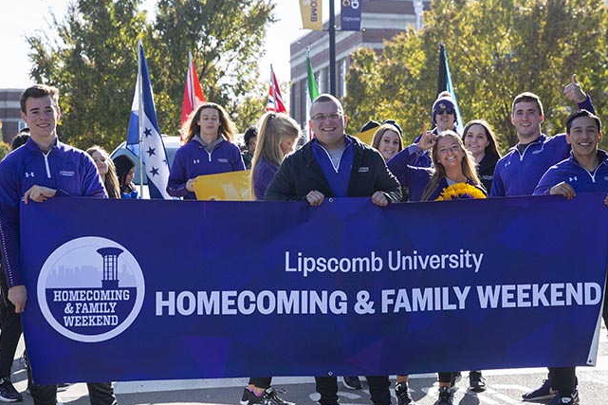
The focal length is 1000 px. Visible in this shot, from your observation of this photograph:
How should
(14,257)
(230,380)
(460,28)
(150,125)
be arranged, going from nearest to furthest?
(14,257) → (230,380) → (150,125) → (460,28)

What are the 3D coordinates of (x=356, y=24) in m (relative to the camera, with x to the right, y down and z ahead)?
(1.45, -4.95, 27.64)

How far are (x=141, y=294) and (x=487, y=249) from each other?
2.05 meters

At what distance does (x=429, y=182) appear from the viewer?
7.31 meters

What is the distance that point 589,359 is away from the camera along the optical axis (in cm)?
602

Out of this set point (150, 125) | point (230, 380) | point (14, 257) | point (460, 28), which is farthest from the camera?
point (460, 28)

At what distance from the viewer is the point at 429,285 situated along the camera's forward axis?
5891 millimetres

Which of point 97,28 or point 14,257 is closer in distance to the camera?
point 14,257

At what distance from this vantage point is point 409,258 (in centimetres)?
589

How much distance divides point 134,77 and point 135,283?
1225 inches

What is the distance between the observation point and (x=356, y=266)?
19.2 feet

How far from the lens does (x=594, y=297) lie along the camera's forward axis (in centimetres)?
602

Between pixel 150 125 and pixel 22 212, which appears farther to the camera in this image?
pixel 150 125

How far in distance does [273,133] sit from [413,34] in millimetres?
30812

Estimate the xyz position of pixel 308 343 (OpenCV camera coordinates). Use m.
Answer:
(0.03, 0.83, 5.83)

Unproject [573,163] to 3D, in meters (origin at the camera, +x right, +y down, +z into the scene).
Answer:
(1.73, -0.25, 6.35)

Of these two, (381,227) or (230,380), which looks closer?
(381,227)

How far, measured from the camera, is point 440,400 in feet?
22.0

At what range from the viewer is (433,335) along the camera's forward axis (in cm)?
591

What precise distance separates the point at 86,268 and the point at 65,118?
3157cm

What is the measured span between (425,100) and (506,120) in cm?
307

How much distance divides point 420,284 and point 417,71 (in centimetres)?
2982

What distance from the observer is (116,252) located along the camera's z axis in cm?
568
